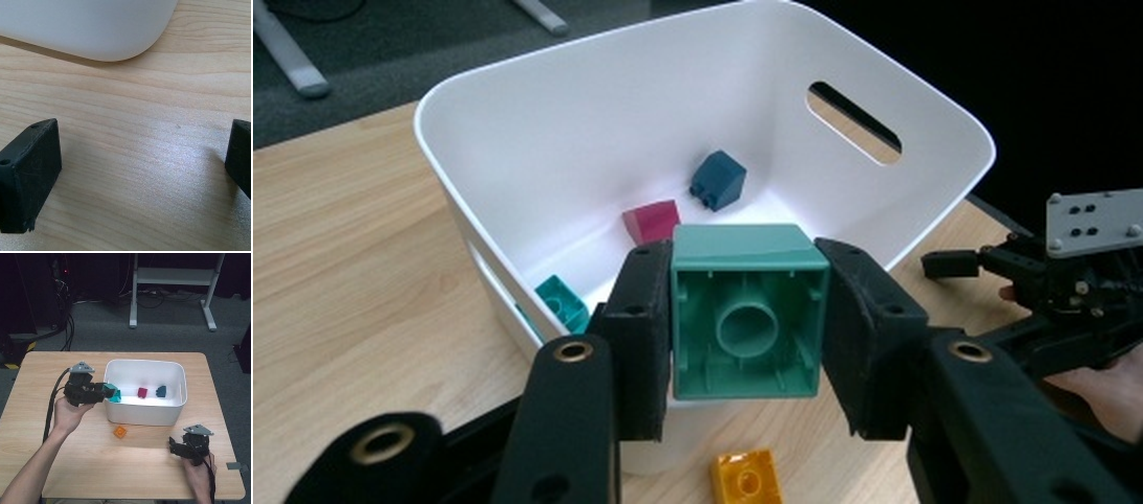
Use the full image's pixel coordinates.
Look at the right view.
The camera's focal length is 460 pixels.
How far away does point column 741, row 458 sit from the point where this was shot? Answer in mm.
About 251 mm.
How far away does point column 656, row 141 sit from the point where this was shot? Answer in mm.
About 328 mm.
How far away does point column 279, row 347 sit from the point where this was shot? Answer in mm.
About 256 mm.
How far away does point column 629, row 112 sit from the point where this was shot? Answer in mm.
About 288 mm.
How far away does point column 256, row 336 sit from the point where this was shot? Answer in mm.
About 256 mm.
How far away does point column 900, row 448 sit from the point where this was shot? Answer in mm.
About 293 mm.
